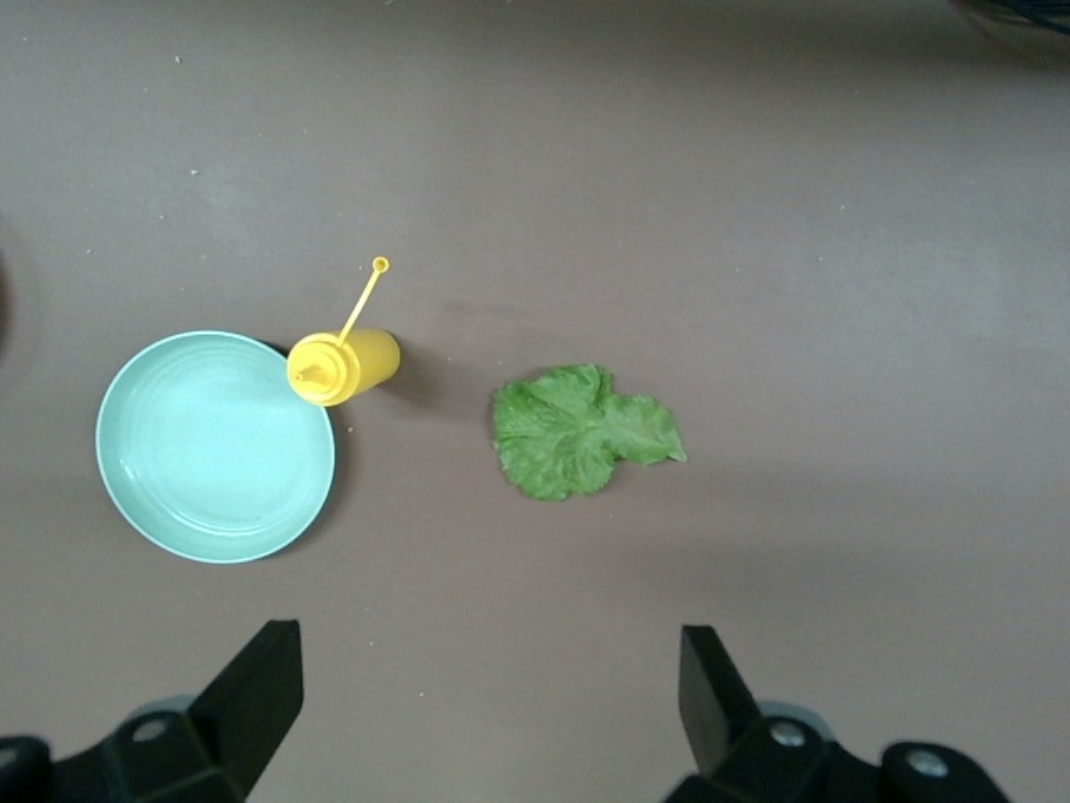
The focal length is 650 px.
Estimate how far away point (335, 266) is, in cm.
54.4
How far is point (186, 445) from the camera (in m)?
0.56
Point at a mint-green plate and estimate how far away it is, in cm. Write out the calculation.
Pixel: (213, 455)
Endpoints: (139, 353), (286, 543)
Apparent size = sqrt((286 - 139)^2 + (543 - 353)^2) = 240 px
Actual size: about 19.9 cm
Distance from the camera = focal length * actual size / apparent size = 650 * 19.9 / 240 = 53.9 cm
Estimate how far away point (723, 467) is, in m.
0.57
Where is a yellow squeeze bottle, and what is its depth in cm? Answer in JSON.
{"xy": [331, 367], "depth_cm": 40.2}
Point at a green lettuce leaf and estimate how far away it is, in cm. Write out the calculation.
Pixel: (562, 425)
Endpoints: (499, 454), (660, 403)
Apparent size = sqrt((660 - 499)^2 + (454 - 403)^2) = 169 px
Actual size: about 14.6 cm
Distance from the camera = focal length * actual size / apparent size = 650 * 14.6 / 169 = 56.2 cm
